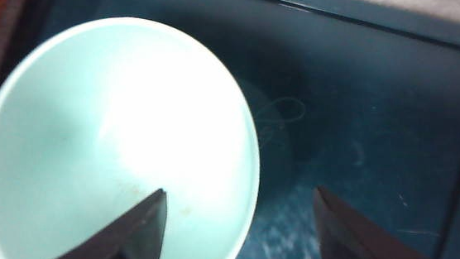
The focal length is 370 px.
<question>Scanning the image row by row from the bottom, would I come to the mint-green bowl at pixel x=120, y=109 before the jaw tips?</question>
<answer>no</answer>
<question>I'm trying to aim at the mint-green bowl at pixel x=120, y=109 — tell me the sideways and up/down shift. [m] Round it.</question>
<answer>left: 0.06 m, then up: 0.00 m</answer>
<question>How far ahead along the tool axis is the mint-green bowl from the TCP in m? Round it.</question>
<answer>0.08 m</answer>
